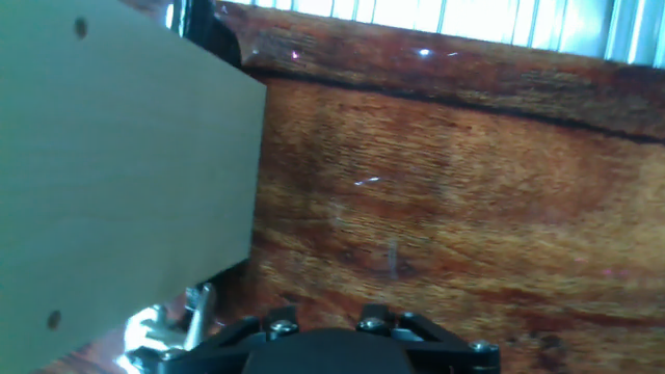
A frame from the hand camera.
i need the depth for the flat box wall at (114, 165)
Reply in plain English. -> From where the picture was taken, the flat box wall at (114, 165) is about 0.235 m away.
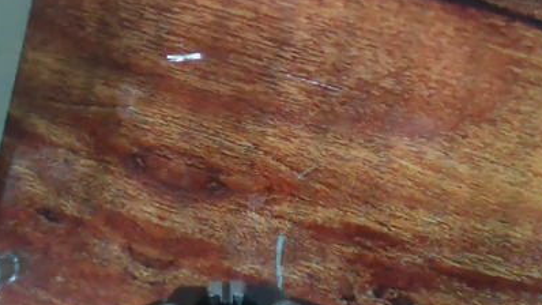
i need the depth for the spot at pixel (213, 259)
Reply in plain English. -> From where the picture was taken, the spot at pixel (213, 259) is about 0.403 m away.
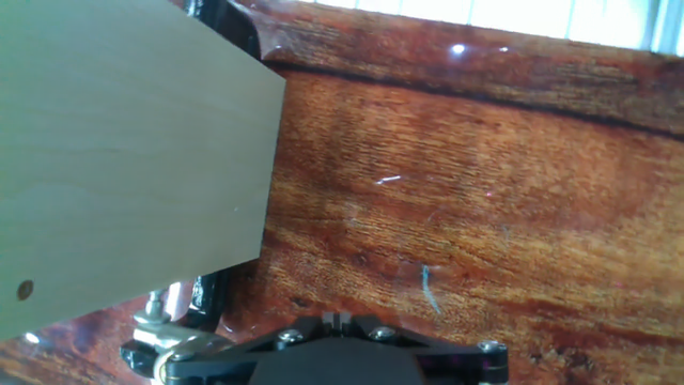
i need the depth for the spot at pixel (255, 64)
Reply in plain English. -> From where the picture was taken, the spot at pixel (255, 64) is about 0.381 m away.
